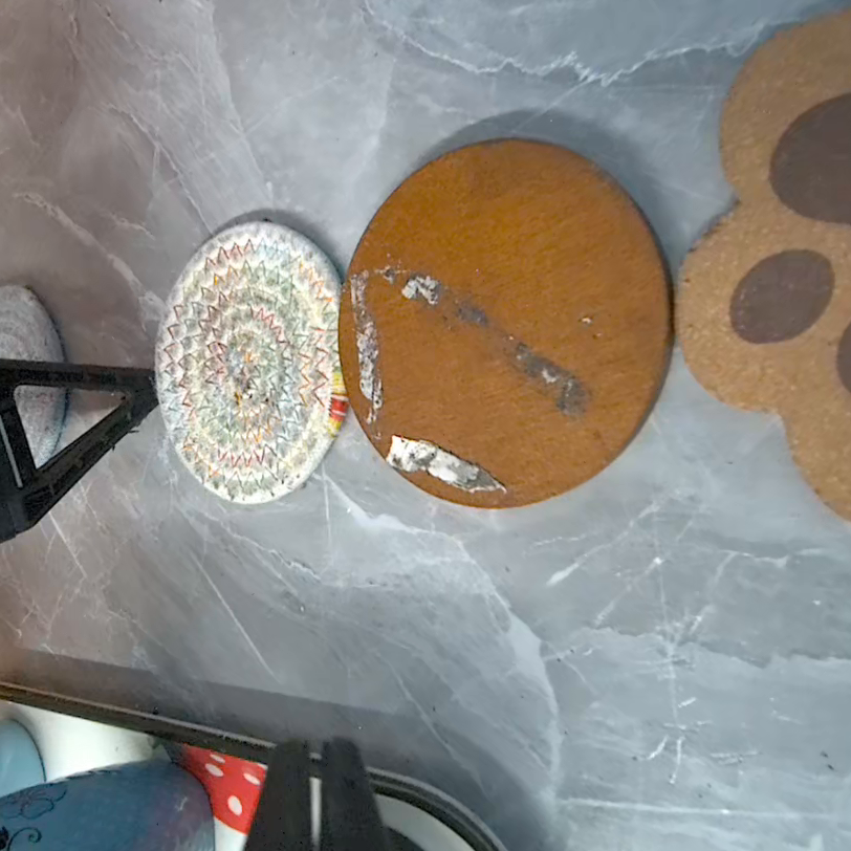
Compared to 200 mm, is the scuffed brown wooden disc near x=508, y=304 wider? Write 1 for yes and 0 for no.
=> 0
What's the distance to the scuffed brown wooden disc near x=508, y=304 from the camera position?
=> Approx. 218 mm
